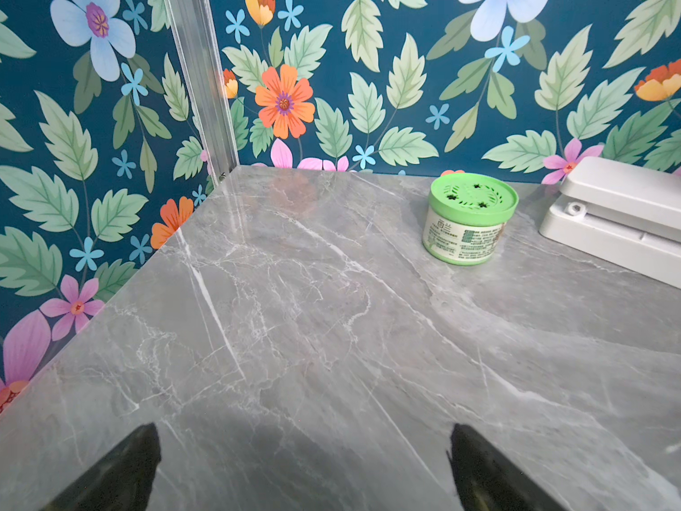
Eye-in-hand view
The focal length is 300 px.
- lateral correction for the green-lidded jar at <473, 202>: Right.
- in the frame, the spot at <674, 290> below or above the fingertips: Above.
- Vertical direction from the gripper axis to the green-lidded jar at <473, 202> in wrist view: Up.
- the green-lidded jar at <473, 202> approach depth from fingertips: 18.4 cm.
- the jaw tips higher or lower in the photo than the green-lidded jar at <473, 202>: Lower.
